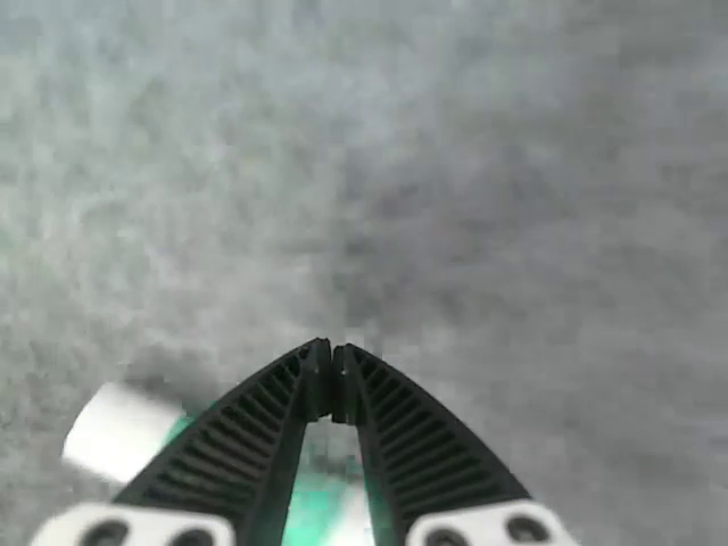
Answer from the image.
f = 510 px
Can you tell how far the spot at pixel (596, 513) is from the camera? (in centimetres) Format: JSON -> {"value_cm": 13.9}
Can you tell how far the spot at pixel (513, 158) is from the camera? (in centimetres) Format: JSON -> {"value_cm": 11.6}
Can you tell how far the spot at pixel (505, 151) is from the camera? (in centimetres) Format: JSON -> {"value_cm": 11.6}
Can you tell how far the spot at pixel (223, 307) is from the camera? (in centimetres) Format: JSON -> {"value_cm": 12.9}
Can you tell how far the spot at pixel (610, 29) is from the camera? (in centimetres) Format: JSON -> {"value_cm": 10.8}
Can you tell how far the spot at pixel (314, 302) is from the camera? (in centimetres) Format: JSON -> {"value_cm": 12.7}
